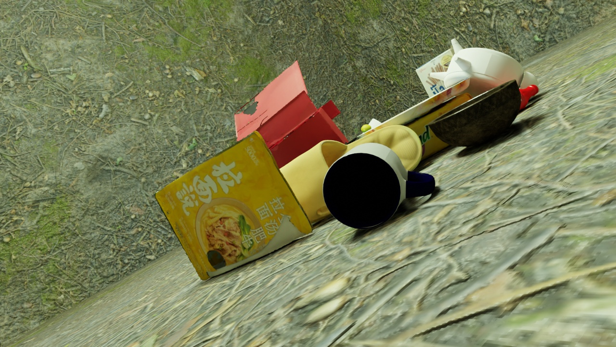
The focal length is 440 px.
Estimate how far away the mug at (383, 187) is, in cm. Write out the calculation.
Edge pixels: (346, 225), (429, 174)
Actual span ≈ 10.6 cm
Span in the image = √((429 − 346)² + (225 − 174)²) = 97 px
Depth = focal length × actual span ÷ span in the image = 440 × 10.6 ÷ 97 = 48.1 cm
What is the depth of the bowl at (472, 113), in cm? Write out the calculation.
Edge pixels: (437, 137), (520, 93)
Actual span ≈ 12.5 cm
Span in the image = √((520 − 437)² + (137 − 93)²) = 94 px
Depth = focal length × actual span ÷ span in the image = 440 × 12.5 ÷ 94 = 58.5 cm
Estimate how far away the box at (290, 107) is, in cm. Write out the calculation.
Edge pixels: (237, 140), (304, 82)
Actual span ≈ 19.8 cm
Span in the image = √((304 − 237)² + (140 − 82)²) = 89 px
Depth = focal length × actual span ÷ span in the image = 440 × 19.8 ÷ 89 = 97.9 cm
